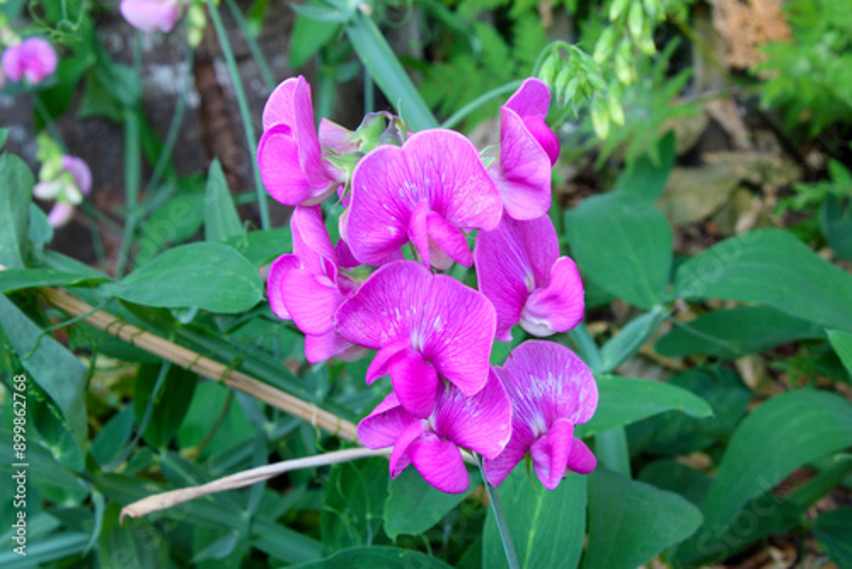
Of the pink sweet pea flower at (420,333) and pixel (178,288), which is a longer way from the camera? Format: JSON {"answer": "pixel (178,288)"}
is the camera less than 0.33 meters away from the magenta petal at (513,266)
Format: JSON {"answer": true}
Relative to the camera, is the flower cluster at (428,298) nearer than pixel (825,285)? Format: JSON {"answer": true}
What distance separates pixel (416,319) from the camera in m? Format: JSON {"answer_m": 0.202}
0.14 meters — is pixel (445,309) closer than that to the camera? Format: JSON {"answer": false}
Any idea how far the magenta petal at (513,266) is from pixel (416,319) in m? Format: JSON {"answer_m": 0.024}
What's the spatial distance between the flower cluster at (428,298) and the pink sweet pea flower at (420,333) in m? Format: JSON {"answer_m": 0.007}
